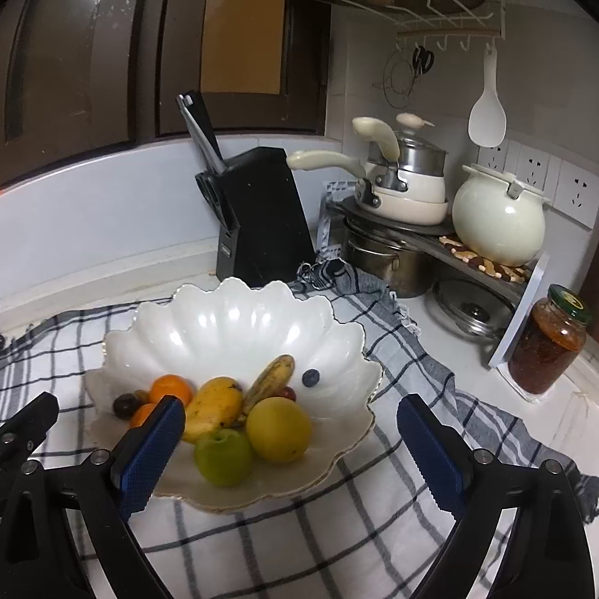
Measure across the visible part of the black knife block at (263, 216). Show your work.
Actual span: about 13.1 cm
Opposite edges: (220, 229), (301, 206)
Span in the image = sqrt((301 - 220)^2 + (229 - 206)^2) = 84 px
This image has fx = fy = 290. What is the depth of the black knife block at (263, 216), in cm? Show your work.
Depth = focal length * actual span / span in the image = 290 * 13.1 / 84 = 45.2 cm
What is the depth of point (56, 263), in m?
0.374
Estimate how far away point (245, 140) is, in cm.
43.0
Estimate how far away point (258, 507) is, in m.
0.204
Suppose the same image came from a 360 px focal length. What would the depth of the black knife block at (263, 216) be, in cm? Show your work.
Depth = focal length * actual span / span in the image = 360 * 13.1 / 84 = 56.1 cm
